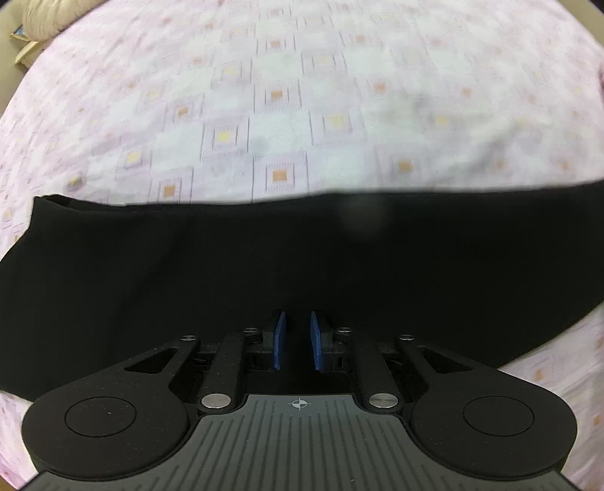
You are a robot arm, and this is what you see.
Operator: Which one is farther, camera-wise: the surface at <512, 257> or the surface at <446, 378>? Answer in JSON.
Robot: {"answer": "surface at <512, 257>"}
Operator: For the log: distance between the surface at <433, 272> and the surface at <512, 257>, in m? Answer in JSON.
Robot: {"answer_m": 0.063}
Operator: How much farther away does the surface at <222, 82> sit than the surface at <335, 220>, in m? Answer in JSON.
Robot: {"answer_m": 0.062}
